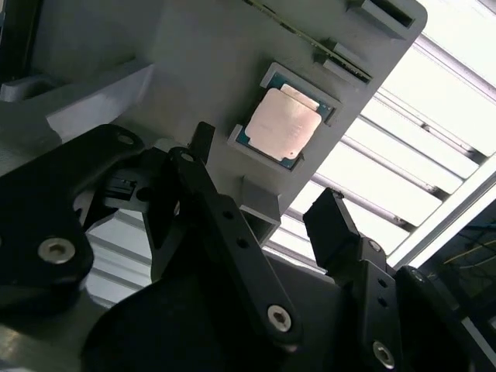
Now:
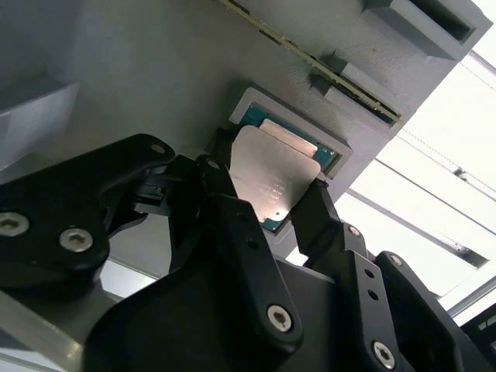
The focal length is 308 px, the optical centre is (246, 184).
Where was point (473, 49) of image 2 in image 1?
[422, 33]
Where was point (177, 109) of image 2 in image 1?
[222, 80]
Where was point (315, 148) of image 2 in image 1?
[318, 104]
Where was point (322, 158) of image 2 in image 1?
[322, 112]
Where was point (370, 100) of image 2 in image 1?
[352, 67]
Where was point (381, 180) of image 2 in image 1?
[366, 131]
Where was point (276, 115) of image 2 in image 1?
[291, 81]
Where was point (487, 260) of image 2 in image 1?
[450, 195]
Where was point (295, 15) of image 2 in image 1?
[303, 14]
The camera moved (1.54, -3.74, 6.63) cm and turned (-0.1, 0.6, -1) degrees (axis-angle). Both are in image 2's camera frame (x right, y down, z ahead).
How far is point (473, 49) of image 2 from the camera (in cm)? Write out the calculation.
In image 1: (422, 33)
Lens distortion: small
Corrected for the turn = (422, 33) rotated by (0.1, -0.6, 1) degrees = (420, 36)
Parallax in x = 420 − 473 = -53 px
Pixels from centre = 420 − 246 = 174 px
Depth = (focal length × move right − pixels from centre × move ahead) / parallax = (308 × 1.54 − 174 × 6.63) / (-53) = (474.32 − 1153.62) / (-53) = -679.3 / (-53) = 12.8 cm
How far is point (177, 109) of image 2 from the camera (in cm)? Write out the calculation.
In image 1: (222, 80)
Lens distortion: small
Corrected for the turn = (222, 80) rotated by (0.1, -0.6, 1) degrees = (221, 79)
Parallax in x = 221 − 177 = 44 px
Pixels from centre = 221 − 246 = -25 px
Depth = (focal length × move right − pixels from centre × move ahead) / parallax = (308 × 1.54 − (-25) × 6.63) / 44 = (474.32 − (-165.75)) / 44 = 640.07 / 44 = 14.5 cm
